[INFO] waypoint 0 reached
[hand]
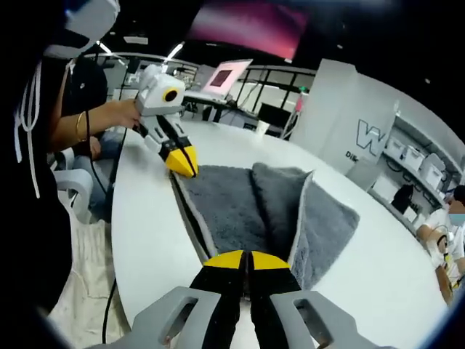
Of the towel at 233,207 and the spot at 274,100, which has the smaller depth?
towel at 233,207
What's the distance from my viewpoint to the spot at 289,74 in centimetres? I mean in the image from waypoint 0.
367
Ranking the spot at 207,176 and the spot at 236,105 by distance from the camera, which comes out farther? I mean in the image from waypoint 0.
spot at 236,105
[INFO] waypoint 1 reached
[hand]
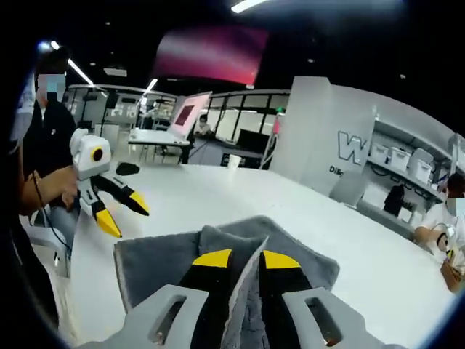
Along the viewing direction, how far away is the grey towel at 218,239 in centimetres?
26
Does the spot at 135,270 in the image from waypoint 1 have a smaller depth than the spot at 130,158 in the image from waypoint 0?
yes
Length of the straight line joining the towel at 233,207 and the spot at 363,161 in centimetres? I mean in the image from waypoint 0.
233
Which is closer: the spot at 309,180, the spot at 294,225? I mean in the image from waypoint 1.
spot at 294,225
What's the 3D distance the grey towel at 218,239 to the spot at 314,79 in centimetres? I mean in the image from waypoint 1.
361
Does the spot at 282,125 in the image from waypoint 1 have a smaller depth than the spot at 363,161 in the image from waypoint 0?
no
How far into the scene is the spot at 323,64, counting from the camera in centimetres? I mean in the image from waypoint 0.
230
